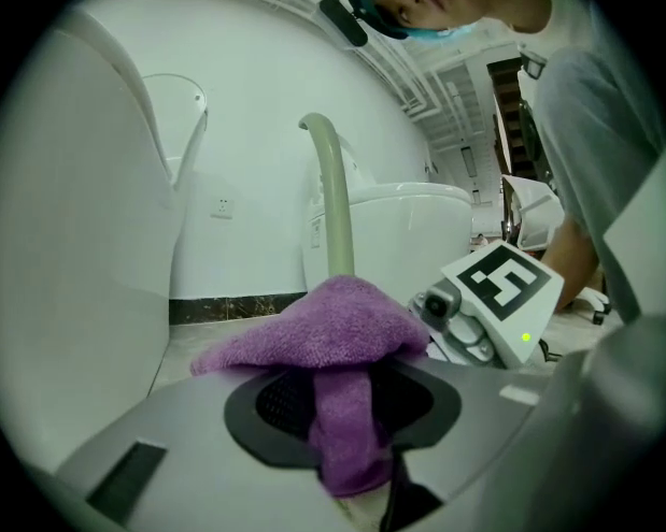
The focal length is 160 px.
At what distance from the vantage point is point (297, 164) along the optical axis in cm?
73.6

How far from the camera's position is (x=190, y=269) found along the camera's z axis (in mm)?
479

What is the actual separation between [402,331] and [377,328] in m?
0.016

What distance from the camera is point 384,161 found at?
1.265 meters

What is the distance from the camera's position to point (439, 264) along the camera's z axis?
0.359 meters

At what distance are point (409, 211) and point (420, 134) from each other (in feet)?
9.443

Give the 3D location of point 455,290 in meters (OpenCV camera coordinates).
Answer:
(0.092, 0.019, 0.104)

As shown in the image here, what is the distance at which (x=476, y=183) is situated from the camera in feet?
10.077

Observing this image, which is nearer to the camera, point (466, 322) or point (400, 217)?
point (466, 322)

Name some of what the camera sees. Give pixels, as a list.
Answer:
- handle (336,197)
- cloth (344,425)

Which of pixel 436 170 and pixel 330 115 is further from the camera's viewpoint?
pixel 436 170

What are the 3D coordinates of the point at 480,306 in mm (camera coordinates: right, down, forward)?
(101, 28, 87)

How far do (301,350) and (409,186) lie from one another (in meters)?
0.435

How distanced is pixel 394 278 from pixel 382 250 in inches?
3.13

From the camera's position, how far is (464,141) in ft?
6.737

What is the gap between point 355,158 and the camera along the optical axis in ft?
2.987

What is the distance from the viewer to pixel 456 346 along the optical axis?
0.303ft

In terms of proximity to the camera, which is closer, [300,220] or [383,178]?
[300,220]
